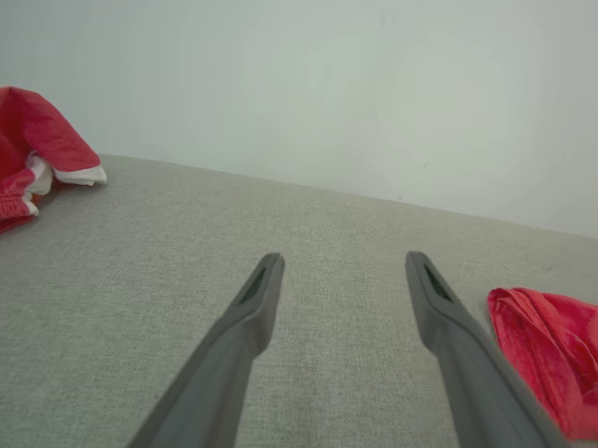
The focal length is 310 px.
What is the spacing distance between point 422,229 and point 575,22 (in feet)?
1.93

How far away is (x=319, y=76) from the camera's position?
0.58 meters

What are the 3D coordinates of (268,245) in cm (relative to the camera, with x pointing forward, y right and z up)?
(27.7, -2.6, -1.9)

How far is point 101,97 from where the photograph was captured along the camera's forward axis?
0.61 meters

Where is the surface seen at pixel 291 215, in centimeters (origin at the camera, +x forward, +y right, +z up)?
(33.1, -0.8, 0.9)

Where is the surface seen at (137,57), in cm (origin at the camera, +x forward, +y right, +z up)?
(56.9, -29.0, 30.1)

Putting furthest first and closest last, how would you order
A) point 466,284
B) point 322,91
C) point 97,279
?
point 322,91 > point 466,284 > point 97,279

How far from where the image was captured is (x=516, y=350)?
0.689 feet

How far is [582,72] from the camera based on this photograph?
555 mm

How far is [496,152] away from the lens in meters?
0.65

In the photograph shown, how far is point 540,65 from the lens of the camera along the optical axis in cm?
55.3

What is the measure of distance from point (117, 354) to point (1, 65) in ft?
2.29

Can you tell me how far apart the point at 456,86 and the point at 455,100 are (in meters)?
0.03

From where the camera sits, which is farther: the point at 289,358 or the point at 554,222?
the point at 554,222

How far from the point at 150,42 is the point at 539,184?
90.8 centimetres

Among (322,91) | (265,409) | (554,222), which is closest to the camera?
(265,409)

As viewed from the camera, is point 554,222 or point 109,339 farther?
point 554,222

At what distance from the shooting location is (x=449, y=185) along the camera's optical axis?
700 millimetres

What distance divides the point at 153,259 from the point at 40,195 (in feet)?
0.43

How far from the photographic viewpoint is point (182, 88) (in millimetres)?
595

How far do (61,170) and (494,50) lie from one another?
70.8 cm

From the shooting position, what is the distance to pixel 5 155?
0.24m
